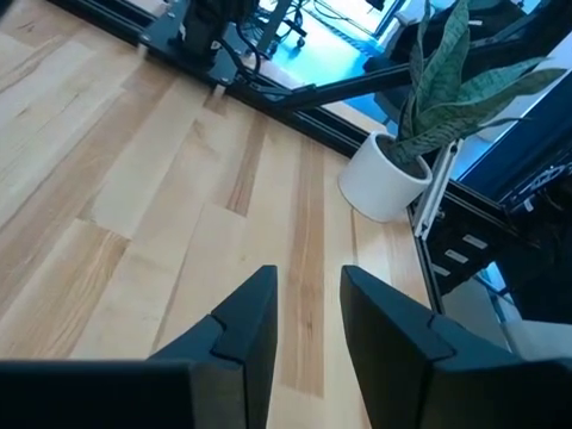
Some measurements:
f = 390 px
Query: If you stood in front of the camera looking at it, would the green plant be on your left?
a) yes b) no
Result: a)
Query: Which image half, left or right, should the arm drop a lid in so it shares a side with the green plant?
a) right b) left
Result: a)
